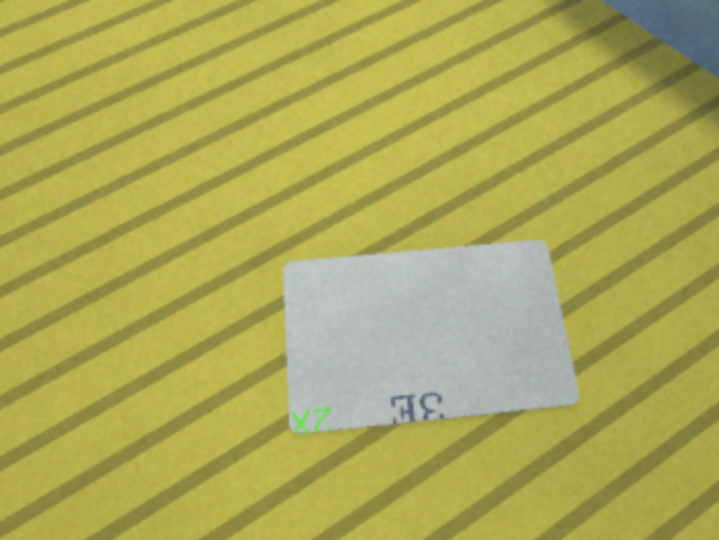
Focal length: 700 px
<question>What's the range from the camera to the spot at (703, 406)? A rough figure will do.</question>
<answer>About 21 centimetres</answer>
<question>What is the distance between the camera and the card at (424, 337)? A rough figure will do.</question>
<answer>About 22 centimetres</answer>
<question>What's the as-the-crow-flies distance from the spot at (29, 174) to the card at (424, 337)? A rough figure will do.</question>
<answer>About 14 centimetres</answer>
